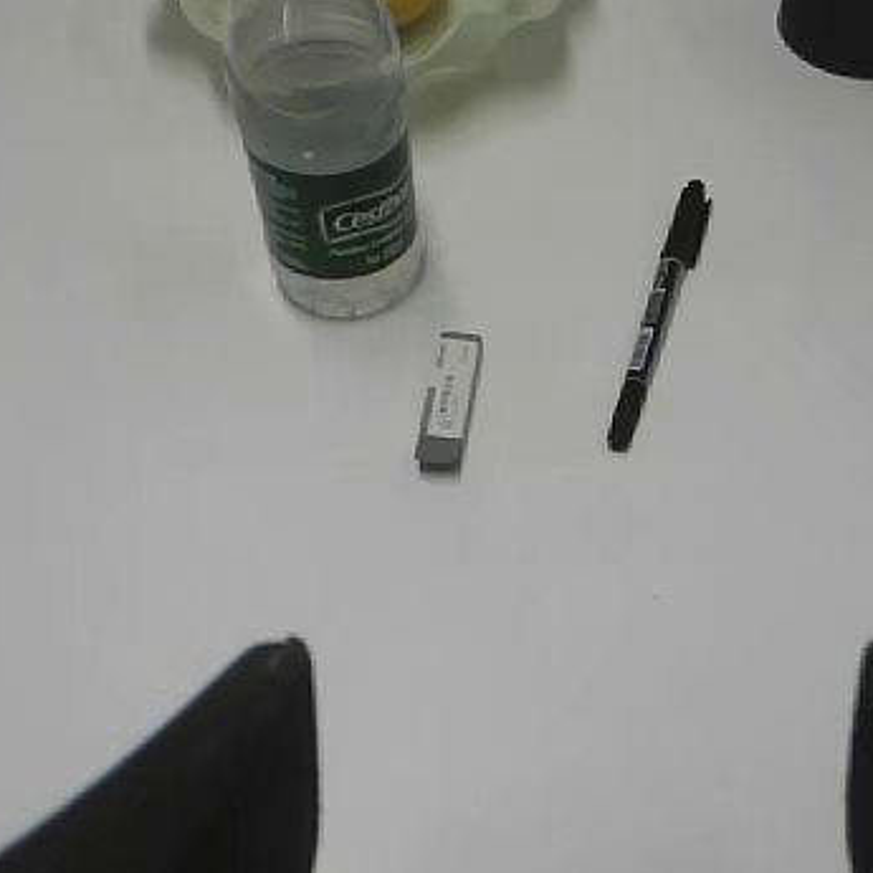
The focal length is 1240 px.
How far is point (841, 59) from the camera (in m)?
0.579
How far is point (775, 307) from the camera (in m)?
0.495
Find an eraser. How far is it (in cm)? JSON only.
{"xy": [454, 385], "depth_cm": 45.1}
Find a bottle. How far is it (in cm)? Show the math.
Location: (312, 49)
Endpoints: (230, 91), (400, 63)
Size in pixels = √((400 − 230)² + (91 − 63)²) = 172 px
Actual size ≈ 5.6 cm
Distance = focal length × actual size / size in pixels = 1240 × 5.6 / 172 = 40.4 cm
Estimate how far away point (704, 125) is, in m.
0.562
